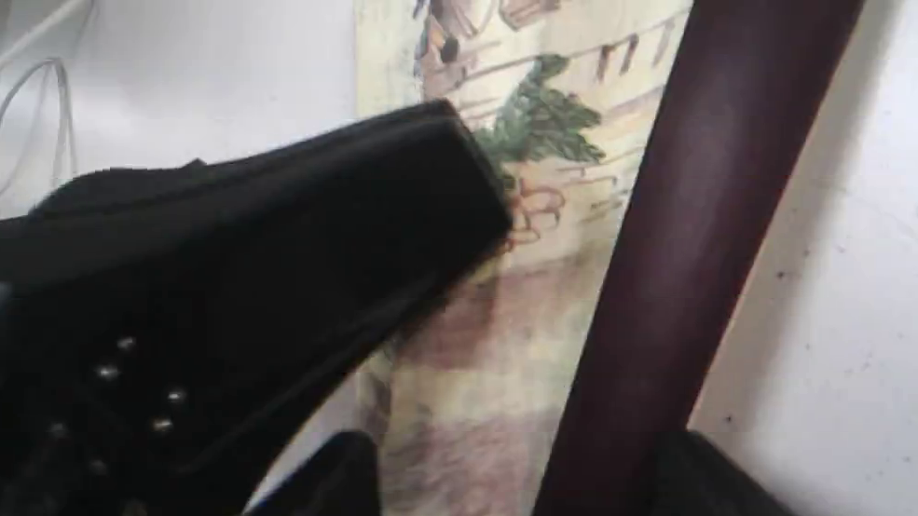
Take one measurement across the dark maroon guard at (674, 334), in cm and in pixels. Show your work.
True span ≈ 1.9 cm
Edge pixels: (599, 303), (715, 351)
Apparent span = √((715 − 599)² + (351 − 303)²) = 126 px
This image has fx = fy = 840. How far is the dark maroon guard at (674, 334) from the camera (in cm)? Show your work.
Depth = focal length × true span / apparent span = 840 × 1.9 / 126 = 12.7 cm
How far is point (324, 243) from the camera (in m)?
0.121
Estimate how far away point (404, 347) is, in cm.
15.5
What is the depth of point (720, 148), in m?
0.123
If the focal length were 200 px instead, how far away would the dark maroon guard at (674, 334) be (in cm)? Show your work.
Depth = focal length × true span / apparent span = 200 × 1.9 / 126 = 3.0 cm
